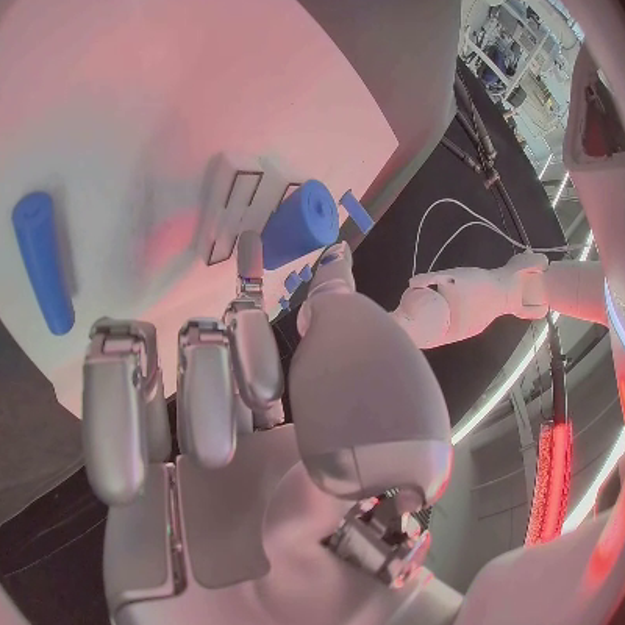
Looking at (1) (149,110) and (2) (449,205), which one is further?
(2) (449,205)

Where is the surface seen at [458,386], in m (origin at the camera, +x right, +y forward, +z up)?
(0.782, 0.964, -0.315)

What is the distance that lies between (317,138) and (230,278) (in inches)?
4.51

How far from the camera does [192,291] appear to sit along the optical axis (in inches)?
5.44

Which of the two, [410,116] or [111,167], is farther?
[410,116]

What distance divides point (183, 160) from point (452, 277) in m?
0.415

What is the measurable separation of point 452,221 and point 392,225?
0.666 feet

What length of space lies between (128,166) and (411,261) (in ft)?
2.484

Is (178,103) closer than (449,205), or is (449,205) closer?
(178,103)

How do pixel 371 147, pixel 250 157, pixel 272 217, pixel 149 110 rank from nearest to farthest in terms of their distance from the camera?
pixel 149 110 < pixel 250 157 < pixel 272 217 < pixel 371 147

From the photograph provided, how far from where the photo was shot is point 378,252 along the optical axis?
2.325 feet

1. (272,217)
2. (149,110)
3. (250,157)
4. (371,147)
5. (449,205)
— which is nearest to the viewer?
(149,110)

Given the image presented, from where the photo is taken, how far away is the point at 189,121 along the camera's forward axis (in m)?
0.056

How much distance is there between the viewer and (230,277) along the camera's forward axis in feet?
0.555

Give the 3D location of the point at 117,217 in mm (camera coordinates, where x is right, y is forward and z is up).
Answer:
(-76, 57, 30)

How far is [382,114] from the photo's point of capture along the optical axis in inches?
6.29

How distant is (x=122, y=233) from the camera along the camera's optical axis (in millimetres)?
63

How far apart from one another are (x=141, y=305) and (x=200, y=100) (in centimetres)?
9.9

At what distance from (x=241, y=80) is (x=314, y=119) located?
6.0 cm

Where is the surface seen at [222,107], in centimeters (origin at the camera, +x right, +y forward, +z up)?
(-3.3, 6.2, 6.5)

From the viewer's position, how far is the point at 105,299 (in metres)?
0.073

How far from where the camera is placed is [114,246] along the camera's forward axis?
63 mm

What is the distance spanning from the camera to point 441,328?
12.84 inches
